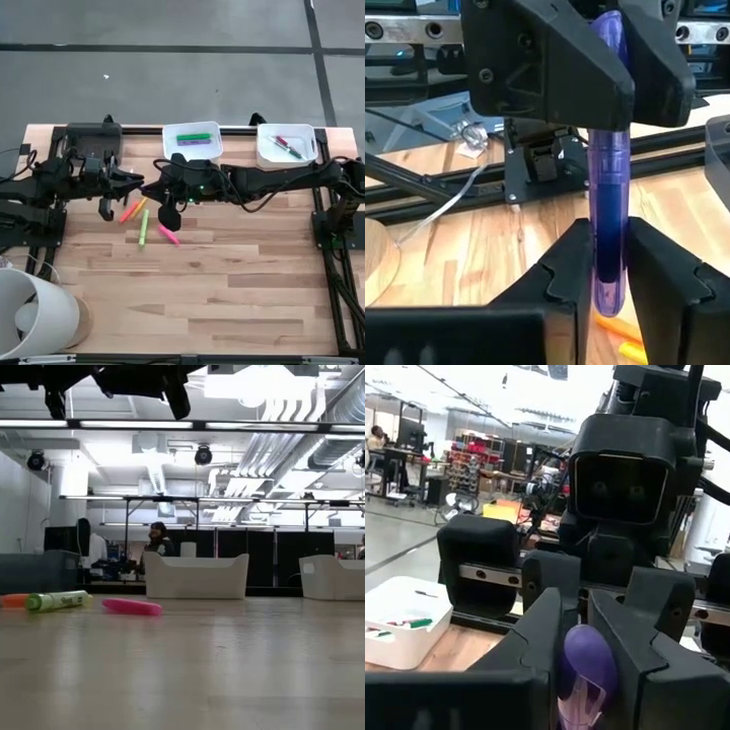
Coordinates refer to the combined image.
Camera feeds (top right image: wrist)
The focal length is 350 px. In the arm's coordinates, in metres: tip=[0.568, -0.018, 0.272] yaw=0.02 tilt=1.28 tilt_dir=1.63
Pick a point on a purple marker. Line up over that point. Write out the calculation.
Purple marker: pixel (607, 162)
Going straight down, the gripper lands at: (612, 231)
Error right in the picture ~ 0.001 m
Error up in the picture ~ 0.000 m
Picture right, in the arm's axes = (cos(yaw), sin(yaw)) = (cos(0.02), sin(0.02)) = (1.000, 0.020)
Picture up, in the arm's axes = (-sin(yaw), cos(yaw)) = (-0.020, 1.000)
Move = error right * picture right + error up * picture up = 0.001 * (1.000, 0.020) + 0.000 * (-0.020, 1.000) = (0.001, 0.000) m
New position = tip + move = (0.568, -0.018) + (0.001, 0.000) = (0.569, -0.018) m
Length of the move = sqrt(0.001**2 + 0.000**2) = 0.001 m
Already lined up (within 0.02 m)? 0.001 < 0.02, so yes
